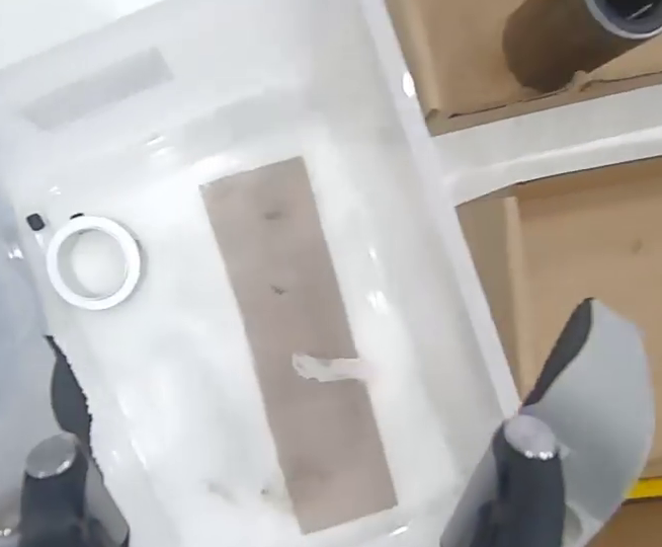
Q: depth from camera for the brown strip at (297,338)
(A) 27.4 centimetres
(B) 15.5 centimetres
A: A
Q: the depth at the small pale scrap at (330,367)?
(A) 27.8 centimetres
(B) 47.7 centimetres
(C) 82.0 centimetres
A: A
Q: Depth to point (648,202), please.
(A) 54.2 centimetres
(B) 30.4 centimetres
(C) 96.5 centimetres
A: B
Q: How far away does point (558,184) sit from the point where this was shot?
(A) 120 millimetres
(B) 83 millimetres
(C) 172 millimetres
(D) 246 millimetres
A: D
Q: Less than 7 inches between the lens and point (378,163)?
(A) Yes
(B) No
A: B
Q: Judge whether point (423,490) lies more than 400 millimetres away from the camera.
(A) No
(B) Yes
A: A
